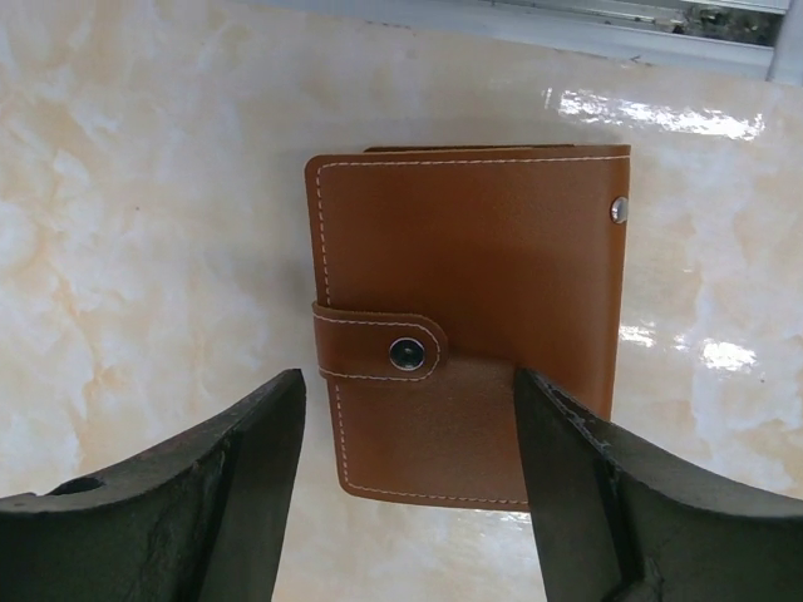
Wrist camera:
**Question:** 20 centimetres wide hole, the card holder pass or not
(A) No
(B) Yes
**Answer:** (B)

